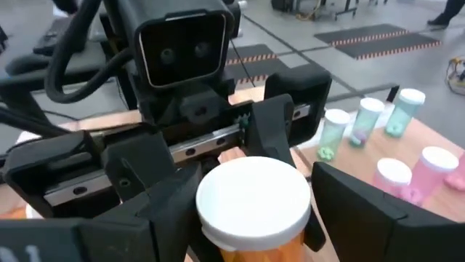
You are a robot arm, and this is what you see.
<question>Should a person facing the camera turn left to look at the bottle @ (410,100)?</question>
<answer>yes</answer>
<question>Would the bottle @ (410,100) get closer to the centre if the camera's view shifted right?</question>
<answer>yes</answer>
